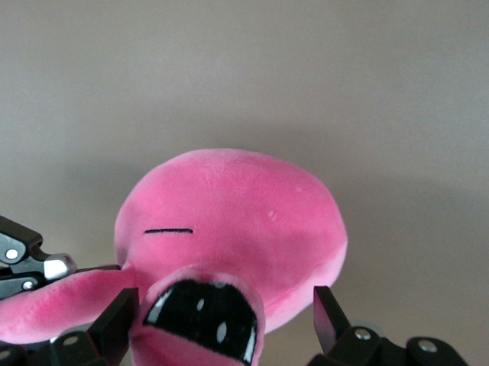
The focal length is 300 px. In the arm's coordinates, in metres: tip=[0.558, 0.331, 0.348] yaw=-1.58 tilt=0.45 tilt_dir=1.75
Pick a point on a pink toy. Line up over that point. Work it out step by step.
Pink toy: at (228, 234)
Going straight down, the gripper lands at: (226, 291)
Gap right in the image ~ -0.006 m
Gap up in the image ~ 0.028 m
Image right, in the arm's axes = (cos(yaw), sin(yaw)) = (cos(-1.58), sin(-1.58)) = (-0.009, -1.000)
Image up, in the arm's axes = (-sin(yaw), cos(yaw)) = (1.000, -0.009)
Move = gap right * image right + gap up * image up = -0.006 * (-0.009, -1.000) + 0.028 * (1.000, -0.009) = (0.028, 0.006) m
Goal = tip + move = (0.558, 0.331) + (0.028, 0.006) = (0.586, 0.337) m
Distance to move = sqrt(0.028**2 + 0.006**2) = 0.029 m
Lined up before the move (within 0.02 m)? 0.029 >= 0.02, so no
